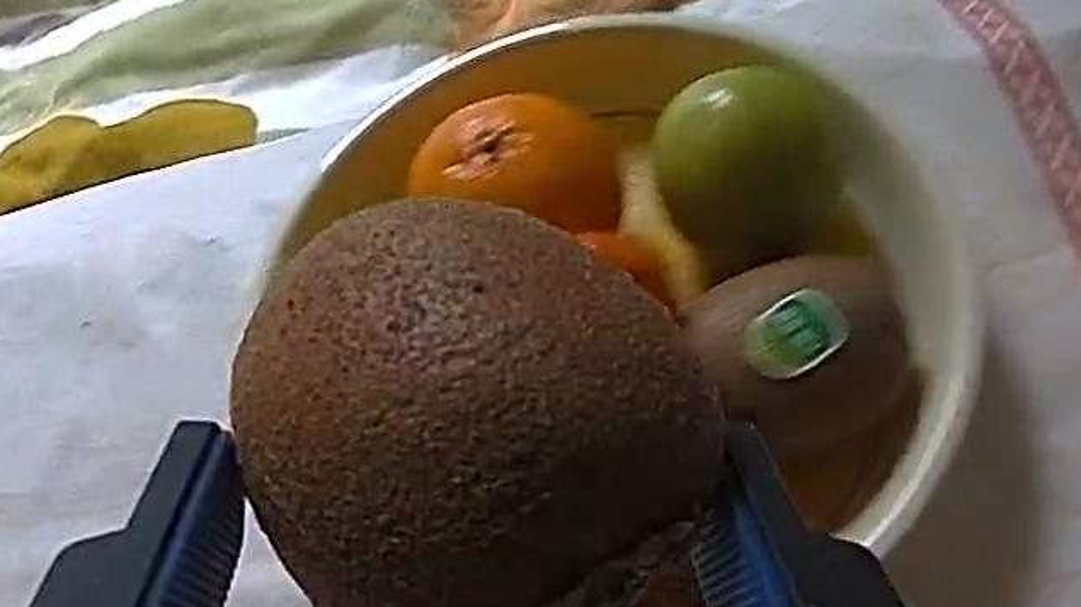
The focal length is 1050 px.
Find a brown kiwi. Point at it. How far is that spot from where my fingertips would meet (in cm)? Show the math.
Where the fingertips would meet: pixel (468, 472), depth ≈ 12.9 cm
Brown kiwi: pixel (480, 436), depth ≈ 9.8 cm
Forward = object depth − fingertip depth = 9.8 − 12.9 = -3.1 cm
Right of the fingertips ≈ 0.1 cm
Down from the fingertips ≈ -1.2 cm
Distance = √(forward² + right² + down²) = √((-3.1)² + 0.1² + (-1.2)²) = 3.3 cm
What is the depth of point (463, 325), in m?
0.105
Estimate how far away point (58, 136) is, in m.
0.700
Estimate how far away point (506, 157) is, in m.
0.273
